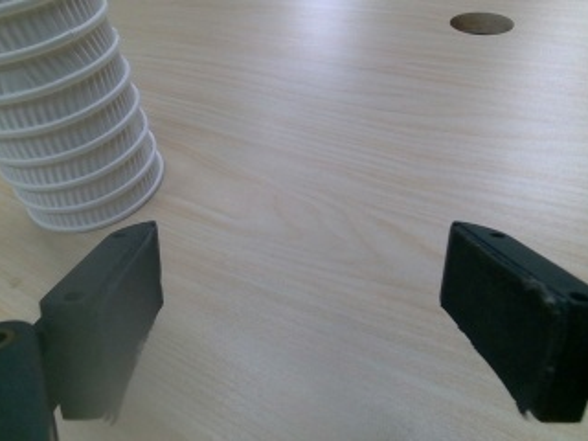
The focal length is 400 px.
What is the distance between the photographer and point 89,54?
156 mm

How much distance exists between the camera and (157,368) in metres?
0.15

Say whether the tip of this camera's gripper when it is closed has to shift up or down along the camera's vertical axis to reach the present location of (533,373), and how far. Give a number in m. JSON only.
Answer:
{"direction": "down", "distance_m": 0.021}

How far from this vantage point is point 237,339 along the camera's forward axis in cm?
15.5

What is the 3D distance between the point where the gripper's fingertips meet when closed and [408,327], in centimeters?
7.1

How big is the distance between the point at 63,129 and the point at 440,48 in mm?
283

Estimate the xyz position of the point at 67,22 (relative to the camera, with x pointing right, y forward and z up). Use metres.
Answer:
(-0.086, 0.144, 0.075)

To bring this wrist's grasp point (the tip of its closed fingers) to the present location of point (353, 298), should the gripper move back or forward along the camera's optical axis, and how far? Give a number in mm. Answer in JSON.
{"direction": "forward", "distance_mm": 53}

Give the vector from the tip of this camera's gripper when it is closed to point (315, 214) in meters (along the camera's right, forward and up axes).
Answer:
(0.009, 0.089, 0.010)

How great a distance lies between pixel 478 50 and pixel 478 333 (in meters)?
0.29

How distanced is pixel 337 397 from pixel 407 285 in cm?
5.6

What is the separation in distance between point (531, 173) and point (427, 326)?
0.12 m

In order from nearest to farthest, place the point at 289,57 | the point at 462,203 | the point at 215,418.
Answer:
1. the point at 215,418
2. the point at 462,203
3. the point at 289,57

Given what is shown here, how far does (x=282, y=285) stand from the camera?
6.75 inches

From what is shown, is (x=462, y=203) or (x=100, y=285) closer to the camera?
(x=100, y=285)

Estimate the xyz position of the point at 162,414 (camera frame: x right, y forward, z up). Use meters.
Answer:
(-0.046, 0.136, -0.068)

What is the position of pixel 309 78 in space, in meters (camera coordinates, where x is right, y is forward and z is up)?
(0.011, 0.298, 0.106)

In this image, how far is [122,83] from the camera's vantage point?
17.6 centimetres

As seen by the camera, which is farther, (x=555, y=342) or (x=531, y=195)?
(x=531, y=195)

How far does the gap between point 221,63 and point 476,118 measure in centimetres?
19.7

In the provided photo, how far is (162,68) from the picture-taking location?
32.3 centimetres

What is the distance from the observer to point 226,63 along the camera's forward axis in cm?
32.3

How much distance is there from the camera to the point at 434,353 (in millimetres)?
149

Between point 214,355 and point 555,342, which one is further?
point 214,355

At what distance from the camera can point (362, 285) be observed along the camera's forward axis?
0.17 m

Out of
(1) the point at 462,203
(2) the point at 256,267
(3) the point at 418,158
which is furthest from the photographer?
(3) the point at 418,158

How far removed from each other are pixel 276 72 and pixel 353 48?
0.07 meters
